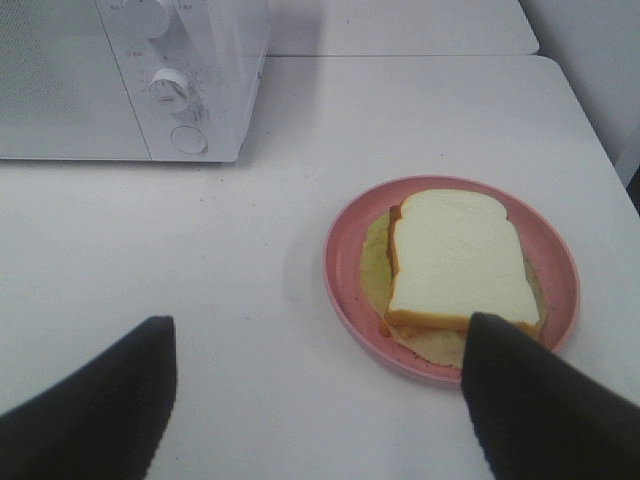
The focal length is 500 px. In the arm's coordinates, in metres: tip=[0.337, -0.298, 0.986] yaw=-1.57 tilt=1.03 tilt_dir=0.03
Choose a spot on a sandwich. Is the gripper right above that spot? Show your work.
Sandwich: at (456, 259)
Going straight down, the gripper lands: below the image
Gap right in the image ≈ 0.105 m
Gap up in the image ≈ 0.170 m
Image right, in the arm's axes = (cos(yaw), sin(yaw)) = (cos(-1.57), sin(-1.57)) = (0.001, -1.000)
Image up, in the arm's axes = (-sin(yaw), cos(yaw)) = (1.000, 0.001)
Move = gap right × image right + gap up × image up = 0.105 × (0.001, -1.000) + 0.170 × (1.000, 0.001) = (0.170, -0.105) m
Goal = tip + move = (0.337, -0.298) + (0.170, -0.105) = (0.507, -0.403) m
Length of the move = √(0.170² + (-0.105)²) = 0.200 m
Lined up (within 0.02 m)? 0.200 ≥ 0.02, so no
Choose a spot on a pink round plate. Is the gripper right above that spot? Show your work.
Pink round plate: at (345, 271)
Going straight down, the gripper lands: below the image
Gap right in the image ≈ 0.019 m
Gap up in the image ≈ 0.187 m
Image right, in the arm's axes = (cos(yaw), sin(yaw)) = (cos(-1.57), sin(-1.57)) = (0.001, -1.000)
Image up, in the arm's axes = (-sin(yaw), cos(yaw)) = (1.000, 0.001)
Move = gap right × image right + gap up × image up = 0.019 × (0.001, -1.000) + 0.187 × (1.000, 0.001) = (0.187, -0.019) m
Goal = tip + move = (0.337, -0.298) + (0.187, -0.019) = (0.524, -0.317) m
Length of the move = √(0.187² + (-0.019)²) = 0.188 m
Lined up (within 0.02 m)? 0.188 ≥ 0.02, so no
